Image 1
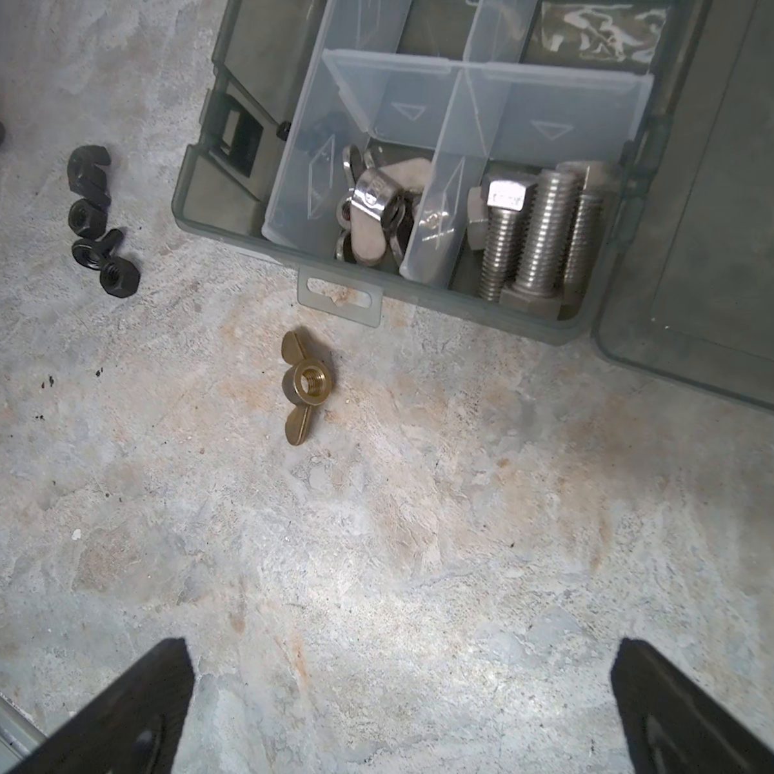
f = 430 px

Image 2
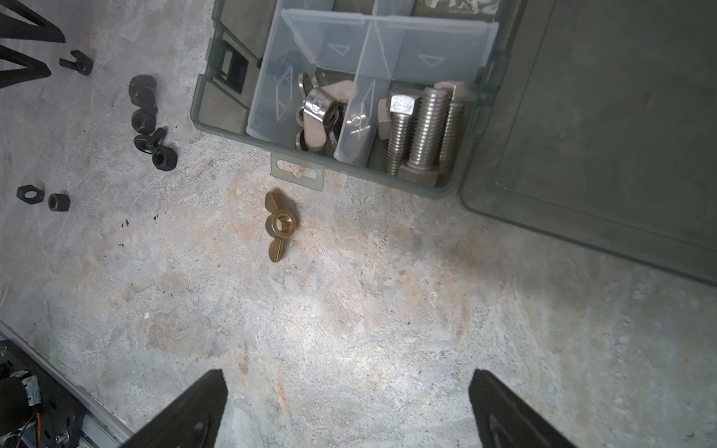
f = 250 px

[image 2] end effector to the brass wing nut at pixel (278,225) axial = 14 centimeters
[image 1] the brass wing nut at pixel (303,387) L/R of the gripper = Left
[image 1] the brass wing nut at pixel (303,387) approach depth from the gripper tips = 16 centimeters
